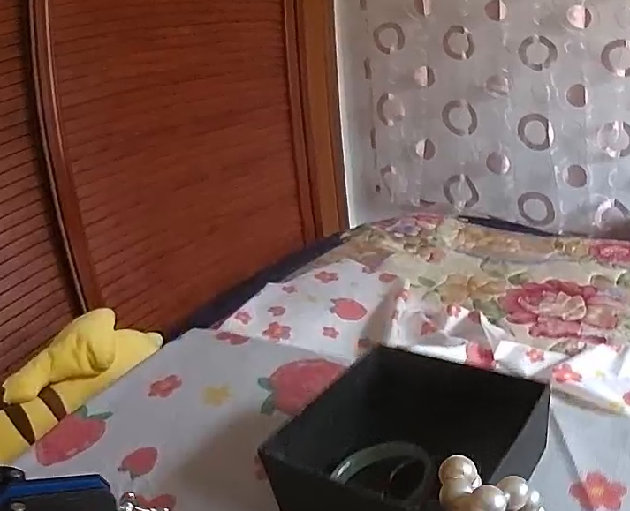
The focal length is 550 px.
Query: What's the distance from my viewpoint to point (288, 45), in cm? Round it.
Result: ~137 cm
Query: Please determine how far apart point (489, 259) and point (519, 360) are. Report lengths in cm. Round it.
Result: ~51 cm
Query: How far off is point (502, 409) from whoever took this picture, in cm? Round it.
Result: ~32 cm
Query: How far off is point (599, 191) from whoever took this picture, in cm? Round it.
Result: ~190 cm
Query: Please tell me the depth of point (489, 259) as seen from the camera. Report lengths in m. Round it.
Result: ~1.35 m
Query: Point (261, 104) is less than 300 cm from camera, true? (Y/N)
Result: Y
